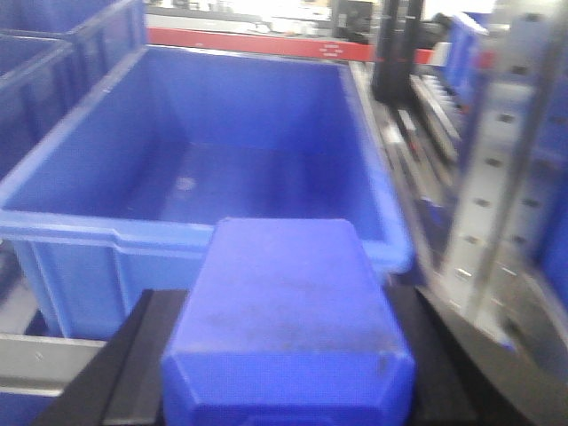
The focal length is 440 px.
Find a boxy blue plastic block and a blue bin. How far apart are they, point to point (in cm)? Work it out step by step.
Boxy blue plastic block: pixel (287, 336), depth: about 7.1 cm
Blue bin: pixel (188, 139), depth: about 80.2 cm
Gap in the image plane: about 21.6 cm
Depth gap = 80.2 - 7.1 = 73.1 cm
Straight-line distance = sqrt(gap in the image plane^2 + depth gap^2) = sqrt(21.6^2 + 73.1^2) = 76.2 cm
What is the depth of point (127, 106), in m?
0.639
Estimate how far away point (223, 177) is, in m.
0.723
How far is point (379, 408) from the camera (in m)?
0.063
